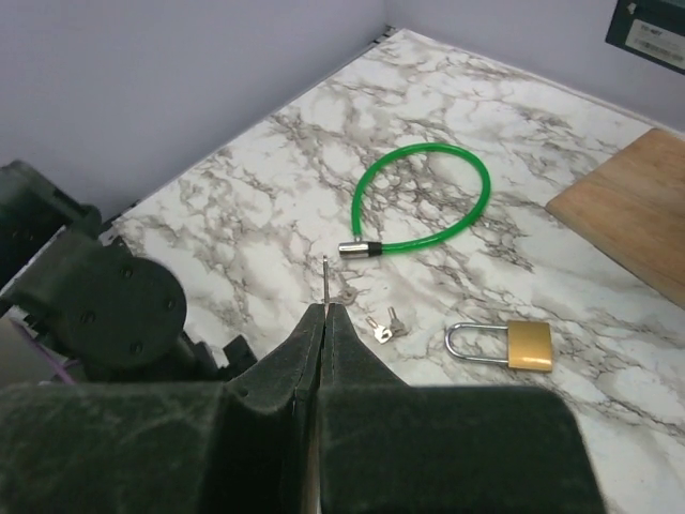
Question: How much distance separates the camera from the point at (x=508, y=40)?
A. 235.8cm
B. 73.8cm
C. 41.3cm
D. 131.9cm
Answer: B

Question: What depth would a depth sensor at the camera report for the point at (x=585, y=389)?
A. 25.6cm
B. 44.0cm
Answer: B

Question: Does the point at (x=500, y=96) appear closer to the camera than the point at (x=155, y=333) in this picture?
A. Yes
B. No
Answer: B

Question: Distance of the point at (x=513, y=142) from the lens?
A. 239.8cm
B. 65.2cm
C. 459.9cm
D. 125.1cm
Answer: B

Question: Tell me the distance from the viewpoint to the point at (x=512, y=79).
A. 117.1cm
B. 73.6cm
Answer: B

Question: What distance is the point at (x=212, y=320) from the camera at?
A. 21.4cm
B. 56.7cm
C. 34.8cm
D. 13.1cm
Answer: B

